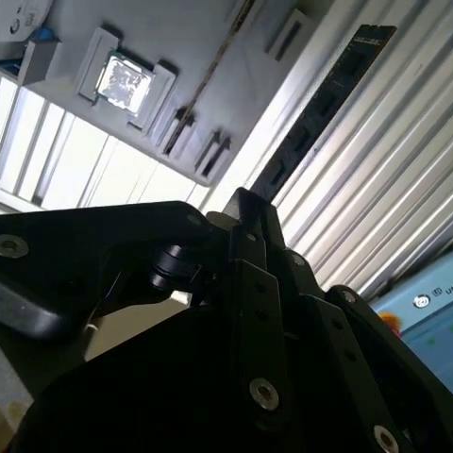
Of the ribbed worktop and the ram, the more distant from the viewpoint is the ribbed worktop.
The maximum extent of the ram is roughly 76 millimeters.
